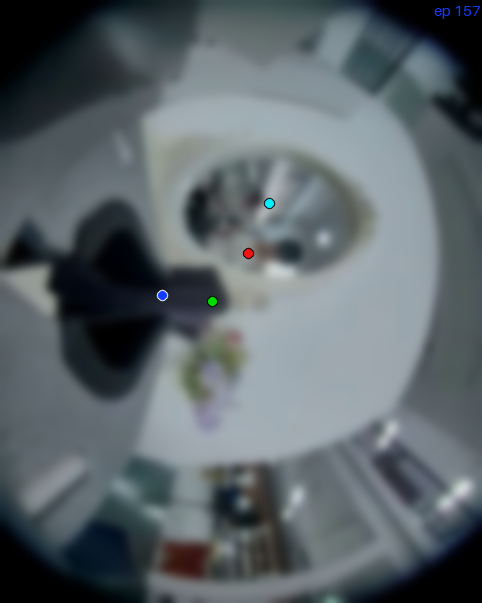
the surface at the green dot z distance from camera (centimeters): 11.7
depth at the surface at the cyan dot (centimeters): 39.3
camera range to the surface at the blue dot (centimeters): 9.7
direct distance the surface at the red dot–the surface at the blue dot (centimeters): 33.8
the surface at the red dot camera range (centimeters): 39.6
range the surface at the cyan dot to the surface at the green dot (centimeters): 43.3
